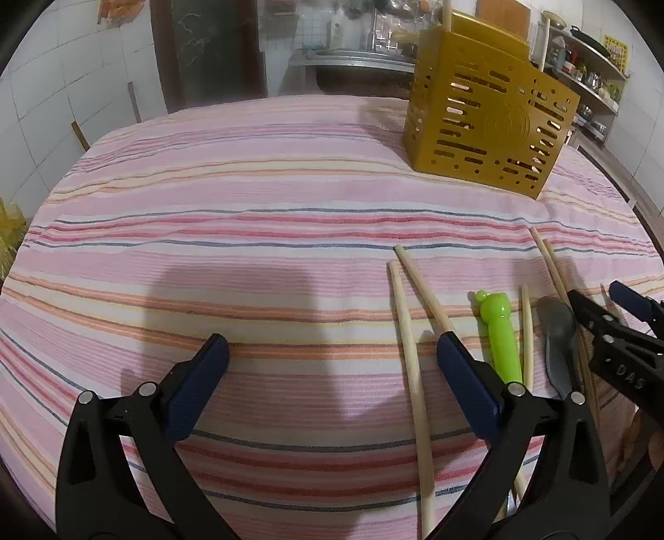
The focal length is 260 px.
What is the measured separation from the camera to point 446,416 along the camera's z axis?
91 millimetres

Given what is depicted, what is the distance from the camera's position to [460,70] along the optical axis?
130 millimetres

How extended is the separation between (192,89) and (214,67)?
0.19m

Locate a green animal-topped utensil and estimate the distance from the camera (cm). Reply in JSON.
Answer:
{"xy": [500, 332], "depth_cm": 10.8}

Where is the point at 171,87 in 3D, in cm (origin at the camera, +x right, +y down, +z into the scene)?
(-96.0, -105.9, 103.2)

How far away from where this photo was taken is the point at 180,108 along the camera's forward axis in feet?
3.82

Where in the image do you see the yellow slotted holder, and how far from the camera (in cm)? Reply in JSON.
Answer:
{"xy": [489, 124], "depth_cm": 16.0}

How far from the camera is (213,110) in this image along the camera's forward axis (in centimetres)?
29.0

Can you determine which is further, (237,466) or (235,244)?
(235,244)

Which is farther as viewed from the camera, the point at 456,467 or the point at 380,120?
the point at 380,120

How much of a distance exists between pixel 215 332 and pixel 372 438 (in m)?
0.09

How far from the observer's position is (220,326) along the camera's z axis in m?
0.12

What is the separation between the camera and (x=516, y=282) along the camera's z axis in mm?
135

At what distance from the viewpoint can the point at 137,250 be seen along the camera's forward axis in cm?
13.8

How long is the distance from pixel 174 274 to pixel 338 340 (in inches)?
3.96

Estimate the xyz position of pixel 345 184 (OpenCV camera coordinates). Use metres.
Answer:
(0.010, -0.059, 0.183)

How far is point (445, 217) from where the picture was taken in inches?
6.52

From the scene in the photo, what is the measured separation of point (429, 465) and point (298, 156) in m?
0.23

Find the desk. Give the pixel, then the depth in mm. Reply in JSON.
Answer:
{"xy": [249, 215], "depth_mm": 160}

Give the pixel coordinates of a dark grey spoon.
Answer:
[558, 341]

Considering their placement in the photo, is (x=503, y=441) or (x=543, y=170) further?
(x=543, y=170)
